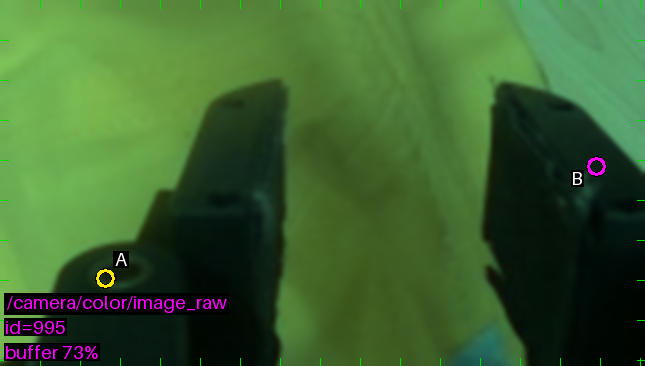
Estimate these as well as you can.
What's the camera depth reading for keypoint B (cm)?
8.3

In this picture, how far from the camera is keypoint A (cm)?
7.1

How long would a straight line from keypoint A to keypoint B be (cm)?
5.1

